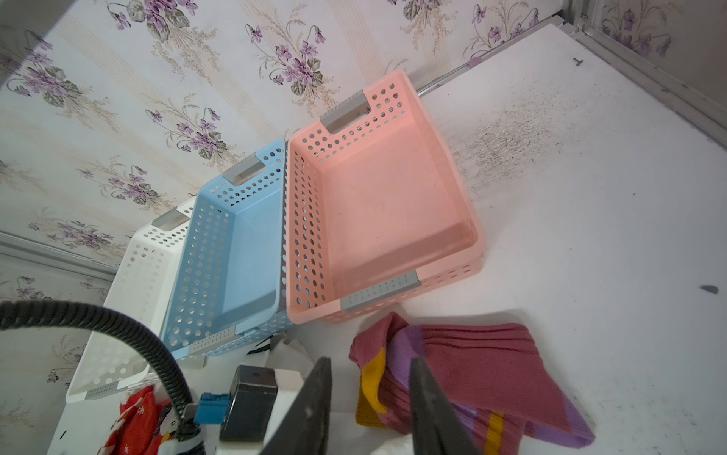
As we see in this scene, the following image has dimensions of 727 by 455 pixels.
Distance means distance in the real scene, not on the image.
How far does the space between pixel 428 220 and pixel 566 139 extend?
0.18 meters

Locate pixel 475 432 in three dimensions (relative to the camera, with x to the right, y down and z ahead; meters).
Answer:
(0.089, 0.155, 0.205)

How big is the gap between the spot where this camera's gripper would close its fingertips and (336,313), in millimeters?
161

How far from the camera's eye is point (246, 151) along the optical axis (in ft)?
1.75

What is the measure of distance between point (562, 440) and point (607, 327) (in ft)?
0.31

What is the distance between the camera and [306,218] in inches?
14.54

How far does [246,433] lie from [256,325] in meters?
0.14

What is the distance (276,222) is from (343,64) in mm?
288

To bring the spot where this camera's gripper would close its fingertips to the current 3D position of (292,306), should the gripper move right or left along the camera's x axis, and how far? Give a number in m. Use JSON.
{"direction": "left", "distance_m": 0.079}

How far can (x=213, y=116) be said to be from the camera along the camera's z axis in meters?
0.47

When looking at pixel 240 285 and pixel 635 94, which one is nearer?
pixel 635 94

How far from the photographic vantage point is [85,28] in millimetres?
355

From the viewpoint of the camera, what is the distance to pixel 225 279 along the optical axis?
0.47 meters

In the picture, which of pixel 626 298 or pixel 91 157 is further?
pixel 91 157

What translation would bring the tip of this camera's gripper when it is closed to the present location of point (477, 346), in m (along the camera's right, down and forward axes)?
(0.103, 0.053, 0.141)

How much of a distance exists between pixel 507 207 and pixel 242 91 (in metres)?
0.46

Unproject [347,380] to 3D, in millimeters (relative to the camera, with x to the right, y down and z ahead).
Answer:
(-21, 167, 296)

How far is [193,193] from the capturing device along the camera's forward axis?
1.926 feet

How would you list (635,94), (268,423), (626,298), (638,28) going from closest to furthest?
(268,423)
(626,298)
(635,94)
(638,28)

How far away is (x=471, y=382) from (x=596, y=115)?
31.7cm

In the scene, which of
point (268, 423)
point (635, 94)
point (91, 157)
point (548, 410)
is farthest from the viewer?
point (91, 157)

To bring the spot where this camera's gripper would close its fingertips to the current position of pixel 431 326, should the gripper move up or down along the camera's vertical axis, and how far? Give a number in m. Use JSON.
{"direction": "down", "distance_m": 0.048}

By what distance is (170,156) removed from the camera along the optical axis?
51.5 centimetres

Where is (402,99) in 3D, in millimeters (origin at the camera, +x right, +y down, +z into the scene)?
(58, -186, 401)

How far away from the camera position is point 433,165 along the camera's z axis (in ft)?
1.21

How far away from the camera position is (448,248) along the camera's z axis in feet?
1.00

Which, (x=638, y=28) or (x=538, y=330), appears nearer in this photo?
(x=538, y=330)
